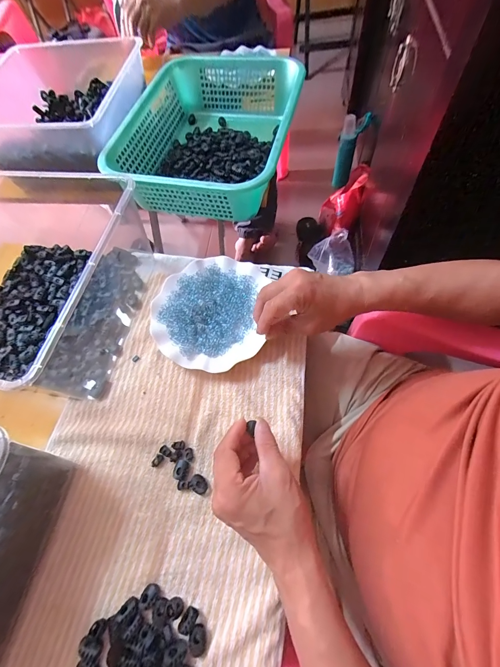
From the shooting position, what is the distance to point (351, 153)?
1160 millimetres

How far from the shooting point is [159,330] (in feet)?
1.407

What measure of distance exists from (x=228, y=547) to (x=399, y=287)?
350mm

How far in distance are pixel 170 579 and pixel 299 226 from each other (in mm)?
1061

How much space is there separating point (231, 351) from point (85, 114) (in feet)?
2.221

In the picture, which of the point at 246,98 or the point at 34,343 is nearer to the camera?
the point at 34,343

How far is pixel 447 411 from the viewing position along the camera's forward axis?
279 mm

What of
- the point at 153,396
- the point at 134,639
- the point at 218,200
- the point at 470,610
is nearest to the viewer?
the point at 470,610

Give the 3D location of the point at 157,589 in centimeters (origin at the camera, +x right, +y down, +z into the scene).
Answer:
(-9.6, 26.7, 31.5)

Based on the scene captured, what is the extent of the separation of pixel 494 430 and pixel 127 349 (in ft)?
1.391

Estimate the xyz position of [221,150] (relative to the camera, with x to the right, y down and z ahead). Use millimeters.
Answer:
(-57, -371, 610)

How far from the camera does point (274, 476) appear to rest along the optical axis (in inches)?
11.01

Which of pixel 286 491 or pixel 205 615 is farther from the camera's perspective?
pixel 205 615

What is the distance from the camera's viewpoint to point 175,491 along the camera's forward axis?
35.6cm

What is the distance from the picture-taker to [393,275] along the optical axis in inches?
14.32

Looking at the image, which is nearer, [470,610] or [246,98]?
[470,610]

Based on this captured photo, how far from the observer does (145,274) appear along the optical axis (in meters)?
0.503

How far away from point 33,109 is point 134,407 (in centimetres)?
73.0

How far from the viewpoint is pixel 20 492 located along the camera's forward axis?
29.2cm

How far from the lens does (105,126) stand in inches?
21.25

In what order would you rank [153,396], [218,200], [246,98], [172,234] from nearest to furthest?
[153,396] < [218,200] < [246,98] < [172,234]

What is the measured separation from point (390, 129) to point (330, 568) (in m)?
1.282

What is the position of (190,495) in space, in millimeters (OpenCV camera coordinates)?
(-70, 189, 351)
